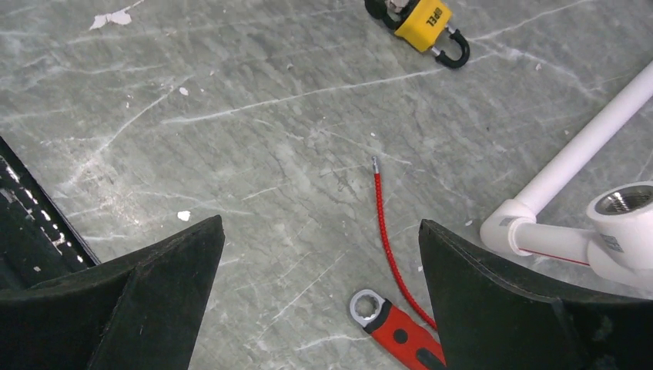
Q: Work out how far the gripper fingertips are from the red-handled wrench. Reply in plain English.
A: 7.9 inches away.
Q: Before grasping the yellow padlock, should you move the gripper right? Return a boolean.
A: True
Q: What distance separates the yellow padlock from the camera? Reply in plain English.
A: It's roughly 11.9 inches from the lens.
